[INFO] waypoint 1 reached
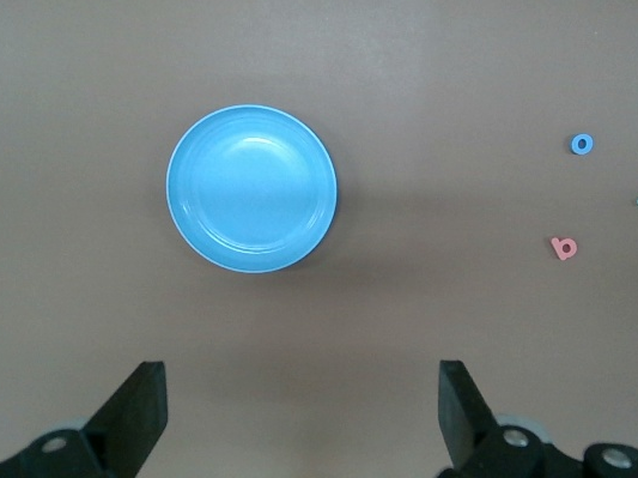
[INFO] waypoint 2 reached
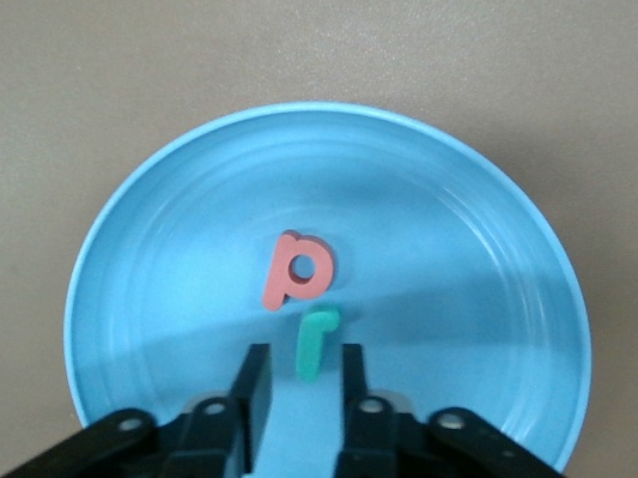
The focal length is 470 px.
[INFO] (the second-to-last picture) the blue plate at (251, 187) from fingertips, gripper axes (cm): 8.7 left, 3.8 up, 39.3 forward
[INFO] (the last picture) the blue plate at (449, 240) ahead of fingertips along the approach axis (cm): 1.6
